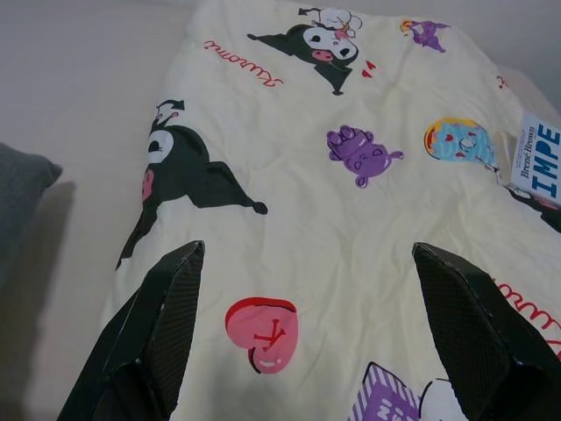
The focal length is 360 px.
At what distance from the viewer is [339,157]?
21.00 inches

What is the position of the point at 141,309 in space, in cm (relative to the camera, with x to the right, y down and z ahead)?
(-3.0, 2.2, 7.6)

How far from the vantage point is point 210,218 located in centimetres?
40.6

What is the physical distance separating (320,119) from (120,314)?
53.3cm

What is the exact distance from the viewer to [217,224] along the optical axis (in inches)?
15.95

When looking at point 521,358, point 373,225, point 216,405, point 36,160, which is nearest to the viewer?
point 521,358

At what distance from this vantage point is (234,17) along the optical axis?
0.704 metres

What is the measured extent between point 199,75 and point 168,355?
1.794 feet

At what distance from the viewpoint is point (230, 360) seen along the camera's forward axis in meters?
0.325

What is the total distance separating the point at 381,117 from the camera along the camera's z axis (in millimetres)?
610

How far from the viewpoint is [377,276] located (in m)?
0.411

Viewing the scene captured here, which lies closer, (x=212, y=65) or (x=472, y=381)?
(x=472, y=381)

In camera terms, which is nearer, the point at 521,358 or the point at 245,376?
the point at 521,358

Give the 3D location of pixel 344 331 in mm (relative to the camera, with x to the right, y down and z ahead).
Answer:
(64, 127, 362)

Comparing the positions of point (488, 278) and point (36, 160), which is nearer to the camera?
point (488, 278)

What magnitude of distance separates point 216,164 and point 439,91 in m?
0.475

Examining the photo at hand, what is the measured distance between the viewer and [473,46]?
79.0 centimetres

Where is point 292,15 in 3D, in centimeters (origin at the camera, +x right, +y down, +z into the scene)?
(2.4, -40.4, 75.8)

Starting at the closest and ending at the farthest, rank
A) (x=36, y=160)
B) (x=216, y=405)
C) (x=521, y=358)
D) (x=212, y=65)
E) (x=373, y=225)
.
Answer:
(x=521, y=358)
(x=216, y=405)
(x=36, y=160)
(x=373, y=225)
(x=212, y=65)

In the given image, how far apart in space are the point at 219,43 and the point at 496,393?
664 mm

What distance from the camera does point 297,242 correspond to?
421mm

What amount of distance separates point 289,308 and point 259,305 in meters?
0.032

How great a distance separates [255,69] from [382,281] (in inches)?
16.23
